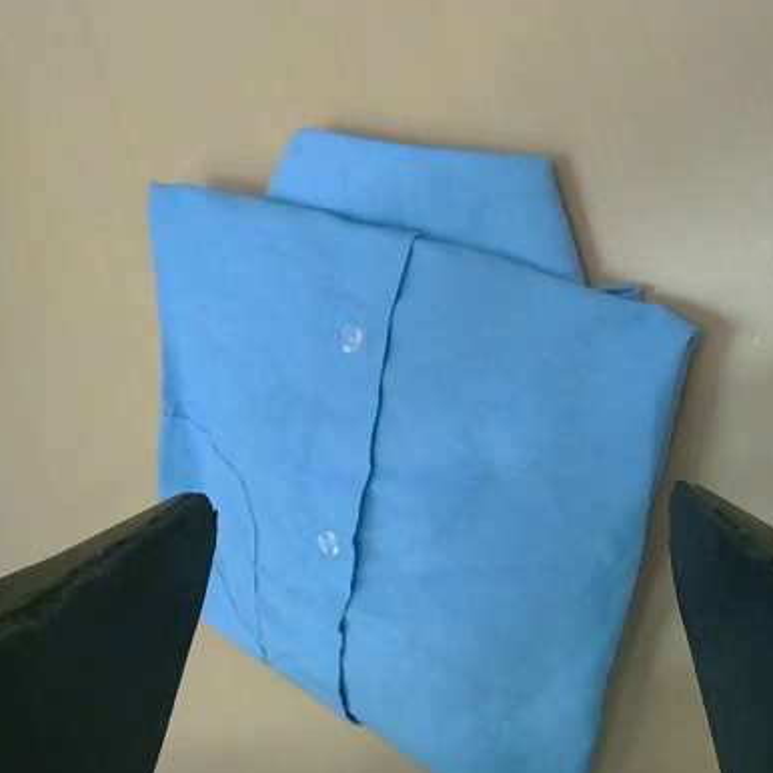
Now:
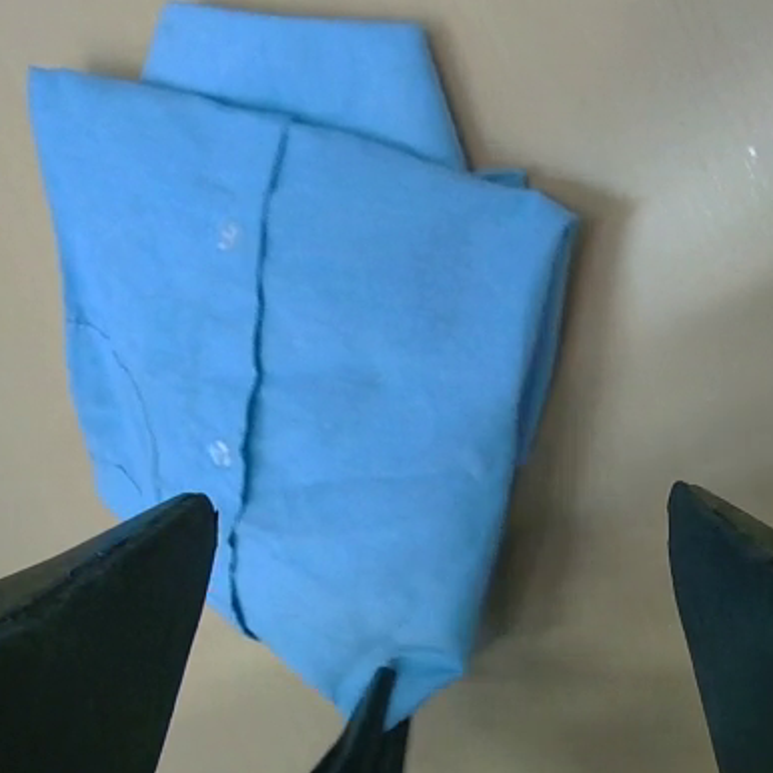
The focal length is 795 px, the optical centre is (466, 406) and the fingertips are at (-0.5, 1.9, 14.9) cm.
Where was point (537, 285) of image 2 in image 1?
[664, 389]
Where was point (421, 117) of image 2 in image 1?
[544, 237]
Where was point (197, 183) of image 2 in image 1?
[322, 291]
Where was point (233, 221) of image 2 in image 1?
[358, 326]
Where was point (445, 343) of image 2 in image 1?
[569, 441]
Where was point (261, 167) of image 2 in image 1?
[388, 278]
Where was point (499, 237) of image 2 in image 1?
[624, 345]
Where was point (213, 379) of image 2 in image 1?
[324, 473]
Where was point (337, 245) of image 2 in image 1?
[460, 349]
